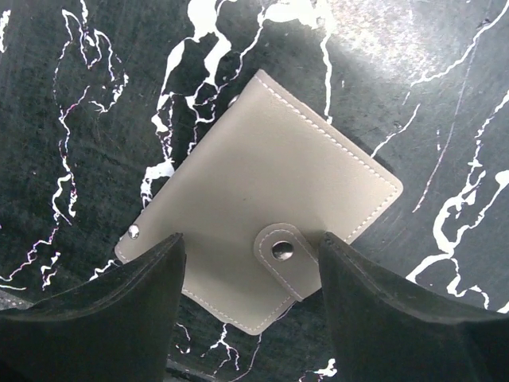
Measured along the approach axis, the fingertips are short of the card holder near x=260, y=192 by 1 cm.
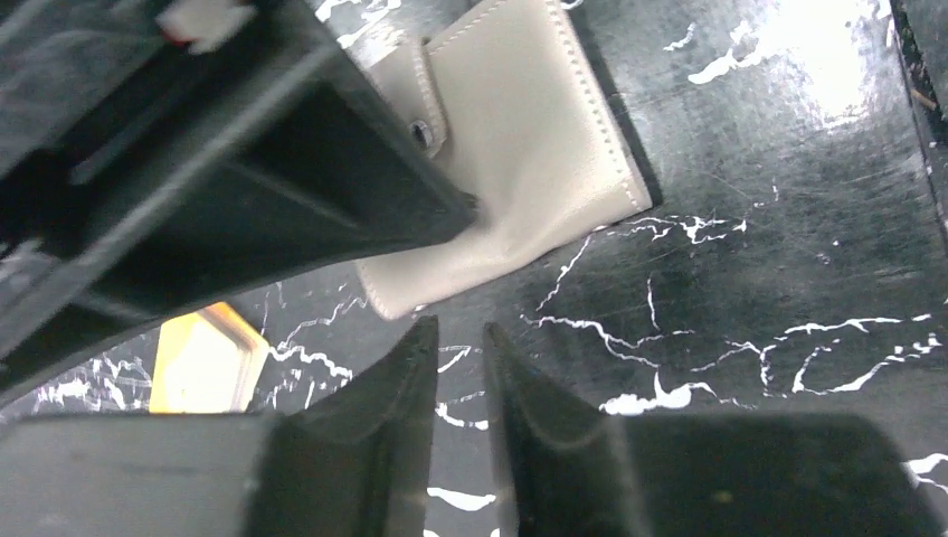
Measured along the approach axis, the fingertips are short of the orange block by 4 cm.
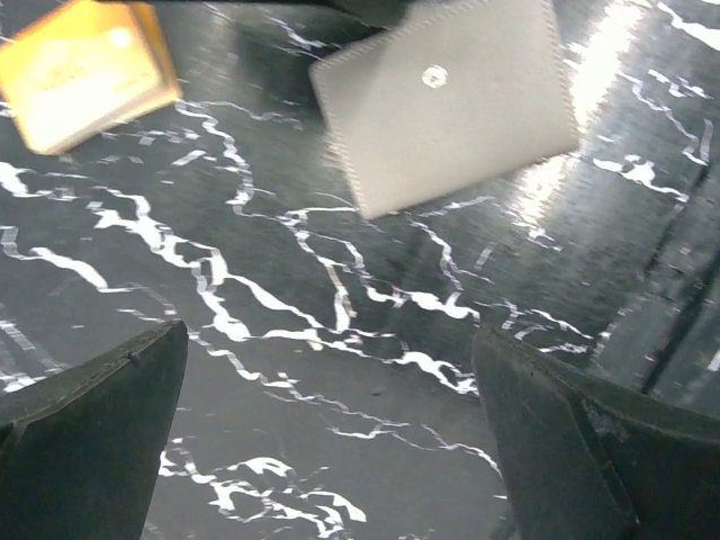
Measured along the approach axis, the fingertips are short of the orange block by 16 cm.
